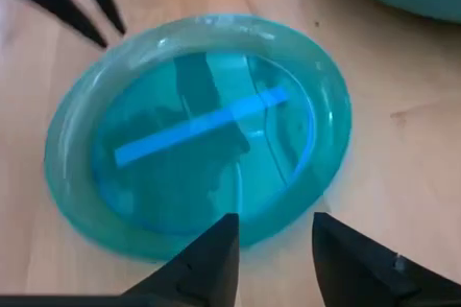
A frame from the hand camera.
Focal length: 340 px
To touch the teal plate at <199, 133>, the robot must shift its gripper 3.3 cm to the left, 1.0 cm up and 7.7 cm forward.
